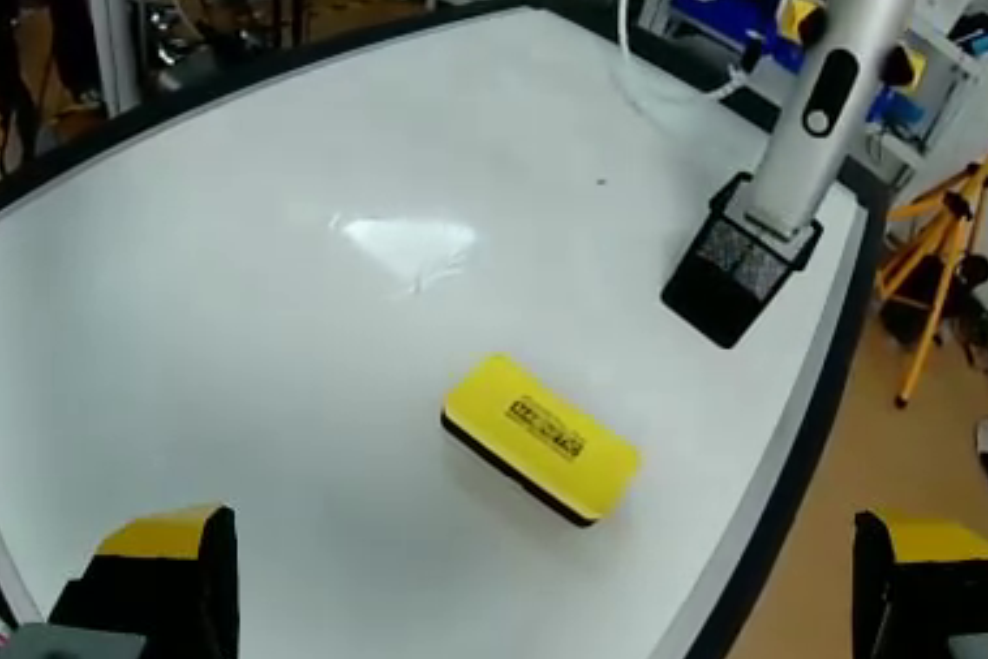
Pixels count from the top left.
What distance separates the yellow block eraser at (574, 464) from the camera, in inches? 11.1 in
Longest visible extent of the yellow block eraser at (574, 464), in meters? 0.108 m
